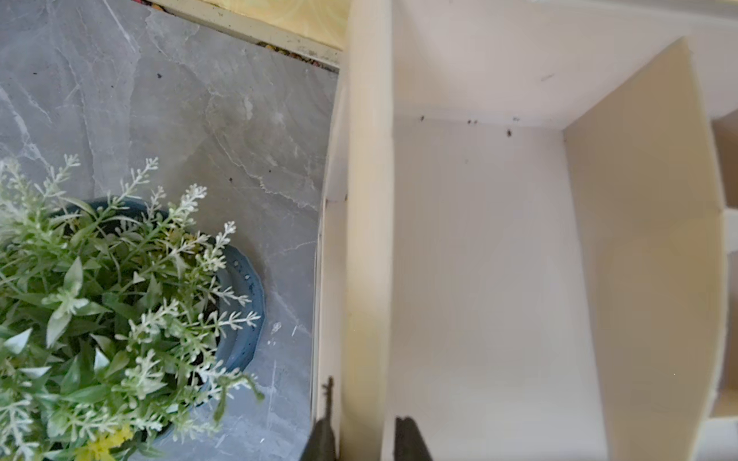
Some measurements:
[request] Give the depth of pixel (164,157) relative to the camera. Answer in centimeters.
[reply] 35.7 cm
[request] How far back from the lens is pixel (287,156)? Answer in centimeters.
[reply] 37.7 cm
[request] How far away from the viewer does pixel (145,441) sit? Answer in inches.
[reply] 7.1 in
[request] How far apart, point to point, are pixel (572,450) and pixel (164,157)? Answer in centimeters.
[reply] 37.0 cm
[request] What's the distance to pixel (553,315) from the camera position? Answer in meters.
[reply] 0.162 m
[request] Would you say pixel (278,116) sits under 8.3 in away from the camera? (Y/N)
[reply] N
